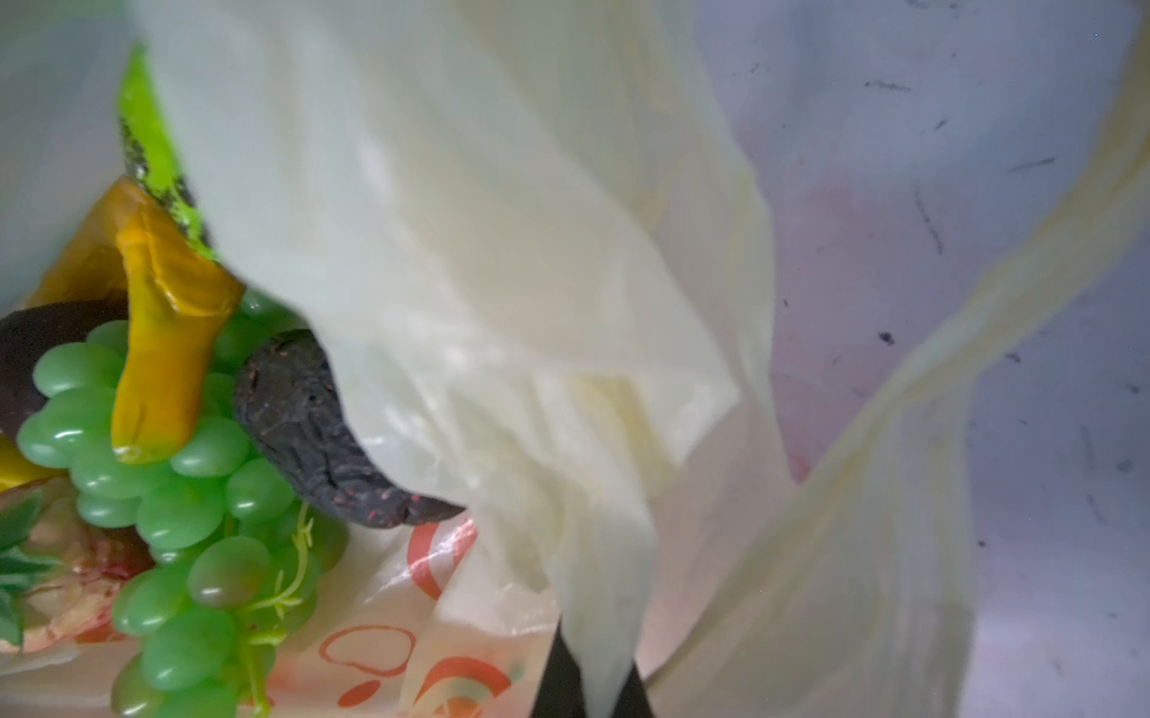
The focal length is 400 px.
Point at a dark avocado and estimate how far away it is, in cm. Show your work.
Position in the image: (289, 414)
Endpoints: (253, 354), (399, 525)
Span in pixels = √((399 - 253)² + (525 - 354)²) = 225 px
Physical span ≈ 6.1 cm
Depth = focal length · physical span / span in pixels = 400 · 6.1 / 225 = 10.8 cm
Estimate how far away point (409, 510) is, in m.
0.11
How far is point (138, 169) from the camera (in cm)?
10.2
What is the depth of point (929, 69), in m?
0.11
